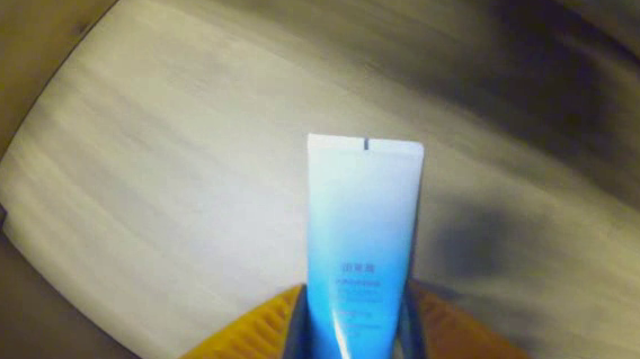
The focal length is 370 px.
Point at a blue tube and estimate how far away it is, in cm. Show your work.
Location: (361, 265)
Endpoints: (308, 272), (407, 277)
Size in the image = √((407 − 308)² + (277 − 272)²) = 99 px
Actual size ≈ 3.4 cm
Depth = focal length × actual size ÷ size in the image = 370 × 3.4 ÷ 99 = 12.7 cm
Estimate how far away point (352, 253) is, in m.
0.115
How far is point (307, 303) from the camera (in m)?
0.128
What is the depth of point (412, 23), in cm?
17.9
